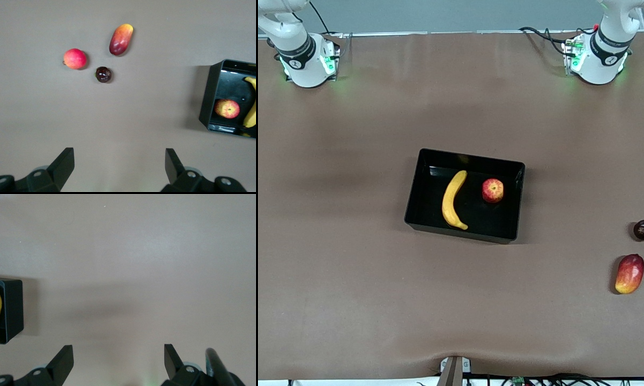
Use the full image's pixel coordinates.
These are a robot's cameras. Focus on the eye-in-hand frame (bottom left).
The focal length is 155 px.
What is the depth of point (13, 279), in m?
0.613
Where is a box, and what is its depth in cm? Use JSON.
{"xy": [11, 310], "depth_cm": 57.8}
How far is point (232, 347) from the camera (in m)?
0.653
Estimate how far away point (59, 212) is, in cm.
58.6
